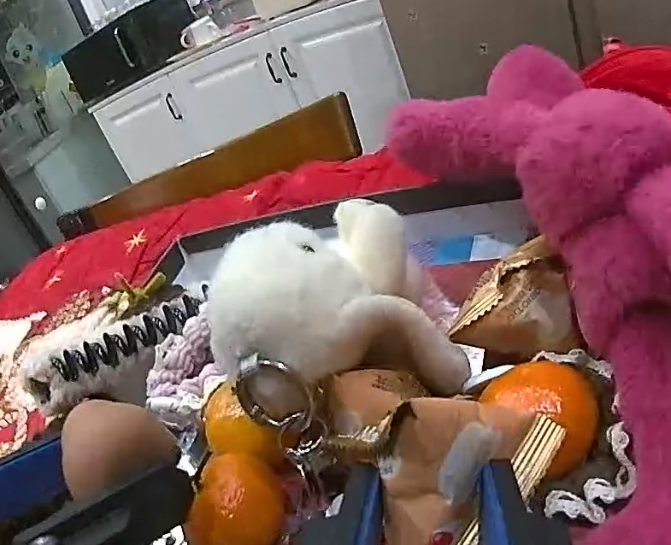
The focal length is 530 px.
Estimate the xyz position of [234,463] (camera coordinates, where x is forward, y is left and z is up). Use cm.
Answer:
(16.4, 3.5, -6.2)

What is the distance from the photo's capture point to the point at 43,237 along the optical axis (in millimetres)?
1834

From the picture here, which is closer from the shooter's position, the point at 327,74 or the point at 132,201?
the point at 132,201

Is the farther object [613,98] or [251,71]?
[251,71]

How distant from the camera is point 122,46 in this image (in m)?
1.722

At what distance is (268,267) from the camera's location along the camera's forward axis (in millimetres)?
149

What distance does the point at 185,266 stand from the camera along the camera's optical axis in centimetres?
33.3

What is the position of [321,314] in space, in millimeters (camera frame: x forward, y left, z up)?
(146, 4, -12)

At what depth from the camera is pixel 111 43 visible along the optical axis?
5.664 feet

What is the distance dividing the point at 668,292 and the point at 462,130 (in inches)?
4.26

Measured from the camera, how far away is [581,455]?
5.31 inches

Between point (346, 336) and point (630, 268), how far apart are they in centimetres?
8.0

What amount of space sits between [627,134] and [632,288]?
1.71 inches

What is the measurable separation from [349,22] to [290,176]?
1.249 meters

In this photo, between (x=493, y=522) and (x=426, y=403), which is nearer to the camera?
(x=493, y=522)

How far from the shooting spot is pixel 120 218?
680 mm

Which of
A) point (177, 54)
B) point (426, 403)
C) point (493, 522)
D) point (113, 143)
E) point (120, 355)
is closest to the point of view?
point (493, 522)

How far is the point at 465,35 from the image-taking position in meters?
1.028

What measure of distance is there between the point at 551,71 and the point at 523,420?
0.165 metres

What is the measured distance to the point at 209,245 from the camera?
0.326 metres

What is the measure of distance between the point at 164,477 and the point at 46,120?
2.315 m

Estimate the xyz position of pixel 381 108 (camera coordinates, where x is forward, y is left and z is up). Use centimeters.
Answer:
(163.9, -13.4, 53.0)

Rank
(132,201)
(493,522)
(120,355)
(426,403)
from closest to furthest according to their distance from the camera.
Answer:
(493,522) → (426,403) → (120,355) → (132,201)
